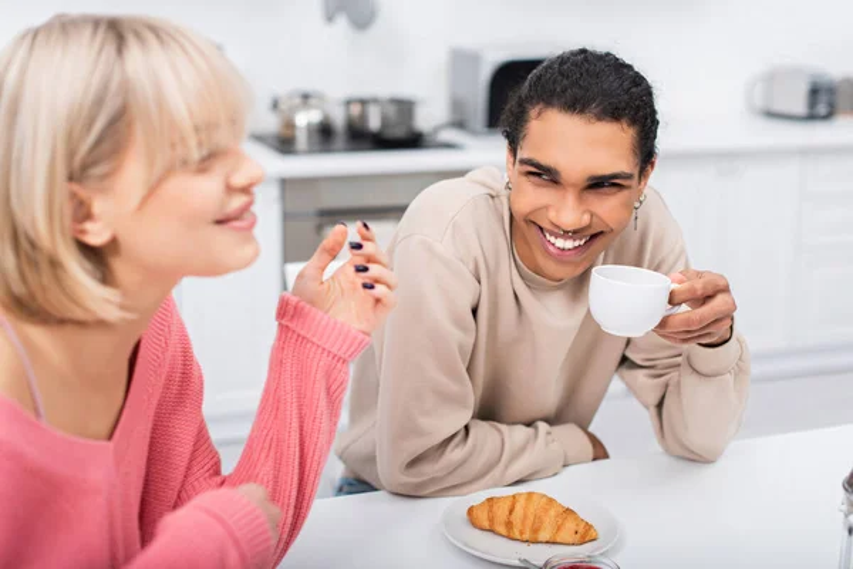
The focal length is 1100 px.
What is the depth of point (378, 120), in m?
3.520
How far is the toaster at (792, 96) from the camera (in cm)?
405.5
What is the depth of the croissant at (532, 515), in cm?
125.2
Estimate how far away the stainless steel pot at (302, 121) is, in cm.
353.1
